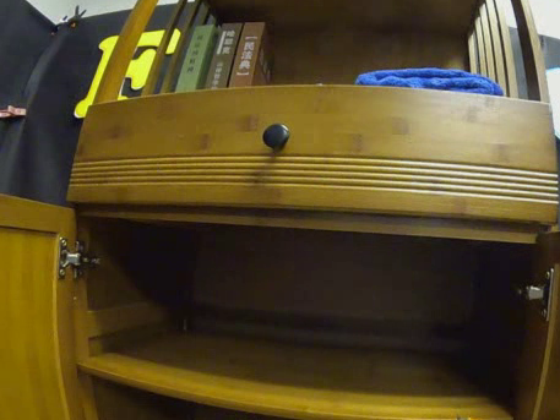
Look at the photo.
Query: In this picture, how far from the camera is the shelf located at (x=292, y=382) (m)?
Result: 0.459 m.
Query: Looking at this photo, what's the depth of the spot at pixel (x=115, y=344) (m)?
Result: About 0.530 m.
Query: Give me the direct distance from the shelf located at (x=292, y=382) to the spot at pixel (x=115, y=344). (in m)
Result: Straight line: 0.277 m.
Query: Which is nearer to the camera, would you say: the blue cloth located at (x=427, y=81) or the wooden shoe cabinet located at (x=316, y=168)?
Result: I'd say the wooden shoe cabinet.
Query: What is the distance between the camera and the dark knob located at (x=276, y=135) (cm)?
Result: Somewhere near 37.3 cm.
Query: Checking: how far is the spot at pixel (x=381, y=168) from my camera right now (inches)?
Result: Maybe 14.2 in.
